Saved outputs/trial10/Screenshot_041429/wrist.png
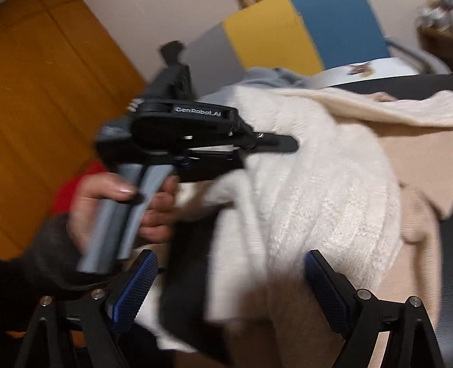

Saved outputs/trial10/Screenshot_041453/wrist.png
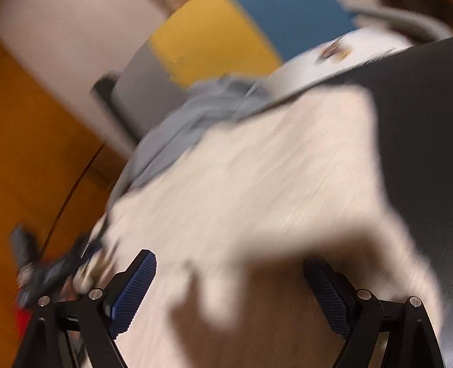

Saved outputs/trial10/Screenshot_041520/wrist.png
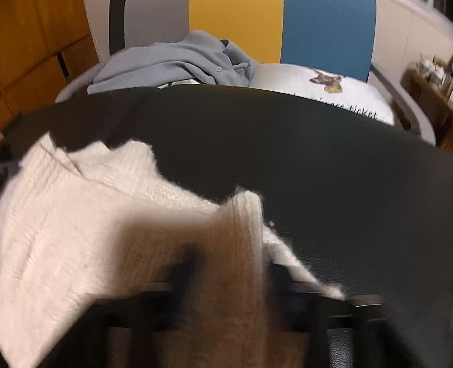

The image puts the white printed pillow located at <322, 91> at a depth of 47.3 cm.
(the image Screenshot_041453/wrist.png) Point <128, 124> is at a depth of 90.2 cm.
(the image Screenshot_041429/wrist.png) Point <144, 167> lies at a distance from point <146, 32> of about 156.4 cm.
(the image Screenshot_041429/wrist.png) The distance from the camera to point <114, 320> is 5.5 cm.
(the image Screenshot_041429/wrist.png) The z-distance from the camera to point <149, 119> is 14.4 cm.
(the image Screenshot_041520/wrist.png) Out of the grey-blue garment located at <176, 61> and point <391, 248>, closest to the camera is point <391, 248>.
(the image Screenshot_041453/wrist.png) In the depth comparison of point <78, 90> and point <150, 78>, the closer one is point <150, 78>.
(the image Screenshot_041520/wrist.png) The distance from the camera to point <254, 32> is 61.2 cm.
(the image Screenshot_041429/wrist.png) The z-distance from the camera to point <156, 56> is 127.3 cm.
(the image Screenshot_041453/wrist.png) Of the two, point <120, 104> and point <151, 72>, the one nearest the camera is point <151, 72>.
